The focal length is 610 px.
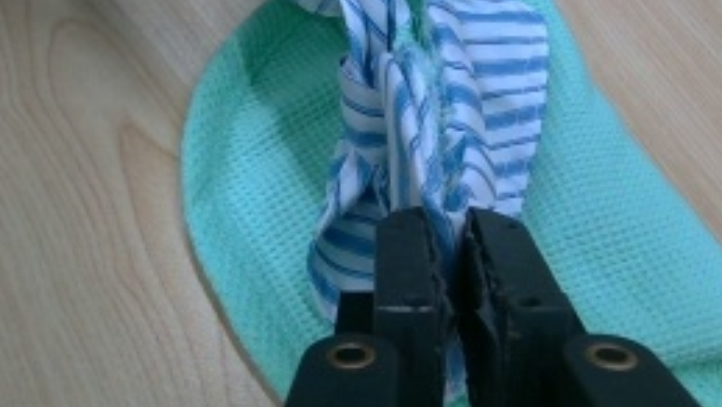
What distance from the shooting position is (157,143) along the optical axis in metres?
0.171

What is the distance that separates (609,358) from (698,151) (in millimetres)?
152

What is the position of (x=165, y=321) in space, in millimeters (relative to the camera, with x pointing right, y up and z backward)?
(-47, -29, -149)

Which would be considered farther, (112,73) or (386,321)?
(112,73)

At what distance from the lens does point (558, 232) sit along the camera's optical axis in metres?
0.157

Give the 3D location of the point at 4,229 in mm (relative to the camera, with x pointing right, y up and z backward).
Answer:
(-88, -7, -155)

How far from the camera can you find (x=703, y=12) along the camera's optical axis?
0.732 ft

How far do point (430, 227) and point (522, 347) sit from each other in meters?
0.027

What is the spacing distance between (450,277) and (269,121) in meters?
0.096

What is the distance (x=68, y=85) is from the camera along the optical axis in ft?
0.578

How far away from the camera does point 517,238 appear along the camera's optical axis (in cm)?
8.9

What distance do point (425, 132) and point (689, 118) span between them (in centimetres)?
13.8

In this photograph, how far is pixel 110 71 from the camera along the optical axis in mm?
180

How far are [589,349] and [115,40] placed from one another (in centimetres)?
16.7

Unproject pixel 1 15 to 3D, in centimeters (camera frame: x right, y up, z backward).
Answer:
(-10.5, 5.5, -18.5)

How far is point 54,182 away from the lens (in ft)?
0.532

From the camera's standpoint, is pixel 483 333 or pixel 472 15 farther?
pixel 472 15

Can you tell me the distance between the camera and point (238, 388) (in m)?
0.143

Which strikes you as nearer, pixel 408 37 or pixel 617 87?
pixel 408 37

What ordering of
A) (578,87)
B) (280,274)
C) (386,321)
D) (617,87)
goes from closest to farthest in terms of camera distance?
(386,321)
(280,274)
(578,87)
(617,87)

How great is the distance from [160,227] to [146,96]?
0.042 metres

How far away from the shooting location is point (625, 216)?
158 millimetres

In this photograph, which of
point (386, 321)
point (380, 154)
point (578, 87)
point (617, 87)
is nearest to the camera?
point (386, 321)
